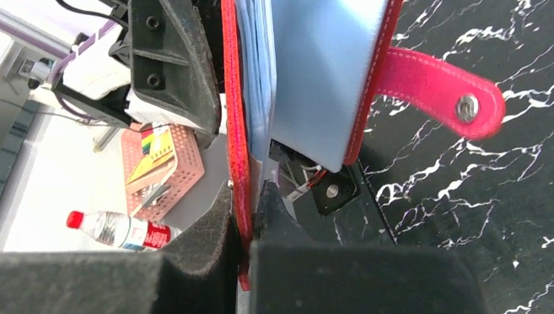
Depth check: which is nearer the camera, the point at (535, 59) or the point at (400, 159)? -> The point at (535, 59).
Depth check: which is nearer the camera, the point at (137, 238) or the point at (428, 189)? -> The point at (428, 189).
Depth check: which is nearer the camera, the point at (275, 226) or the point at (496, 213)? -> The point at (275, 226).
